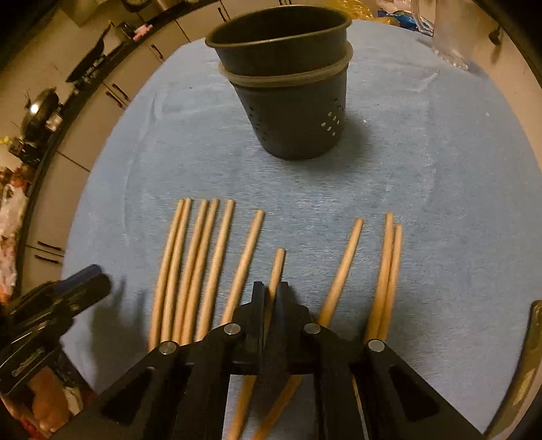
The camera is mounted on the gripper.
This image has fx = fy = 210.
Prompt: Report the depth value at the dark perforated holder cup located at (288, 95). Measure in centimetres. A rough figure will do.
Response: The dark perforated holder cup located at (288, 95) sits about 8 centimetres away.

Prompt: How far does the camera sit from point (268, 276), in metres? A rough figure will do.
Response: It's about 0.13 metres away.

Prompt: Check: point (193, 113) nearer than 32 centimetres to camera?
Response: yes

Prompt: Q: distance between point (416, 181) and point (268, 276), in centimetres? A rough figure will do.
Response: Around 12 centimetres.

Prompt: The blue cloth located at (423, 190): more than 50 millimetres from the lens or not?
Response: yes

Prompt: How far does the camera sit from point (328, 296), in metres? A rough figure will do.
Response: Depth: 0.11 metres.

